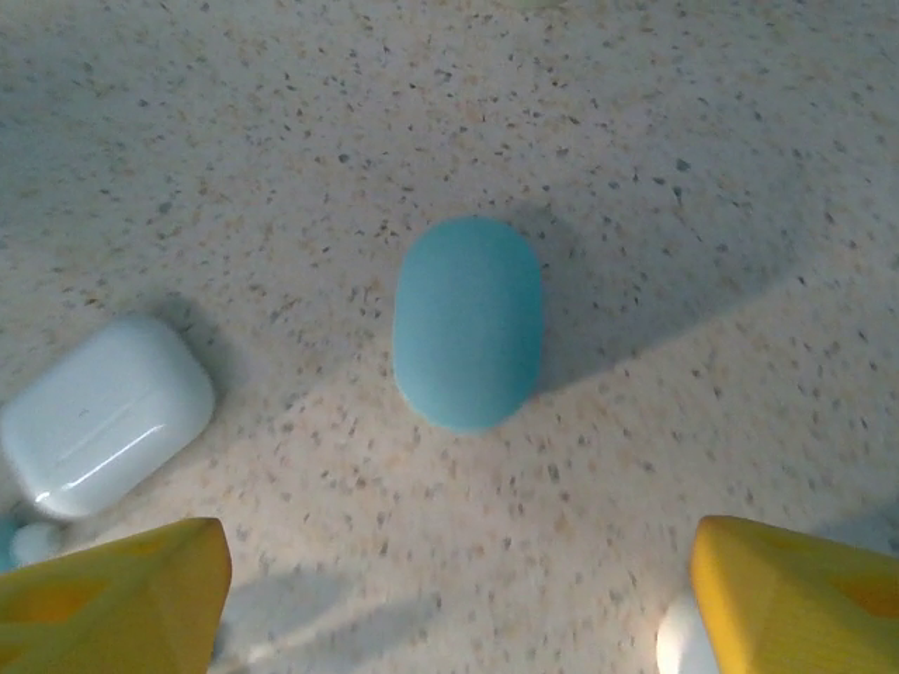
How wide is the pale teal pebble-shaped case at <469, 294> where the fingers would close on it? Roughly is fine.
=> 40 mm.
Camera distance of the white rounded plastic case at <117, 407>? Roughly is fine.
=> 156 mm.
What is the longest dimension of the pale teal pebble-shaped case at <469, 294>? Roughly is fine.
=> 58 mm.
